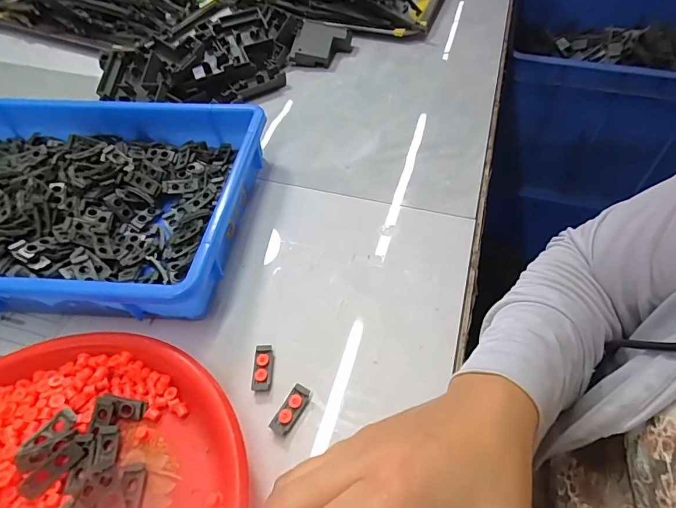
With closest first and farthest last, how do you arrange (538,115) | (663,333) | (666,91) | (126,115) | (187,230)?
(663,333)
(187,230)
(126,115)
(666,91)
(538,115)

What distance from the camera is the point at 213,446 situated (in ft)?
1.02

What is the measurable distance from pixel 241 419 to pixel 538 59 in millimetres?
800

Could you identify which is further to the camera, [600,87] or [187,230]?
[600,87]

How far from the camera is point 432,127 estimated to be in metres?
0.51

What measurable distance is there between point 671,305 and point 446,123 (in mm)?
353

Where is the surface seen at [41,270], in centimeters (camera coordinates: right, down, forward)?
(-25.5, 1.3, 38.6)

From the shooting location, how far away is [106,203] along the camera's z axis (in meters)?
0.44

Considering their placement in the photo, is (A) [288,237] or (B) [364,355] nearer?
(B) [364,355]

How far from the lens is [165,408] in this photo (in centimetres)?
32.8

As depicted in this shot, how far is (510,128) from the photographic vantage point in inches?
35.53

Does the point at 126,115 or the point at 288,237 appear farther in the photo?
the point at 126,115

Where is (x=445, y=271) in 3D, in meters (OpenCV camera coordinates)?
(0.102, 0.016, 0.389)

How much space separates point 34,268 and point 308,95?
14.67 inches

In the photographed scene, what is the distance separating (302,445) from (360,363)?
71mm

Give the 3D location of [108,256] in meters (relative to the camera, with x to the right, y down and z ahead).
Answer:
(-0.208, 0.001, 0.402)

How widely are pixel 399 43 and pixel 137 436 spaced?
0.62m

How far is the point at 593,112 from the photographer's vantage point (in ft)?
2.67

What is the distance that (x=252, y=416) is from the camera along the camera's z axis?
0.32 metres

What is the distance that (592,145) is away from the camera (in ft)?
2.85

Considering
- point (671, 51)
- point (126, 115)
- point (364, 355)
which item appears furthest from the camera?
point (671, 51)

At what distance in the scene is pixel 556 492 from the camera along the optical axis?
293mm

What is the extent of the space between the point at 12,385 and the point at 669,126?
1.05 meters
